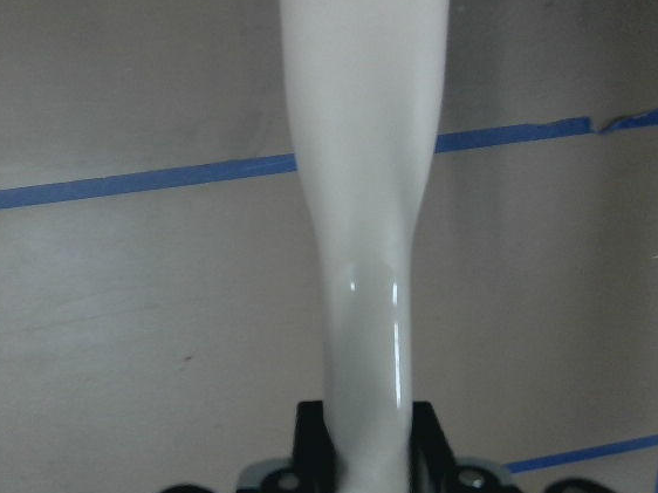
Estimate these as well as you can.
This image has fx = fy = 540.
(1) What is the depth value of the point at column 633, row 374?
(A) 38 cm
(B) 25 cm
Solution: A
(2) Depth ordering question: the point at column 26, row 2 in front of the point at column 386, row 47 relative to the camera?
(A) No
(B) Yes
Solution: A
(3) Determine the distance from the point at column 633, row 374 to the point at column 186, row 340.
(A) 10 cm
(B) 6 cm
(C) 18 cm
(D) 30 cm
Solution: D
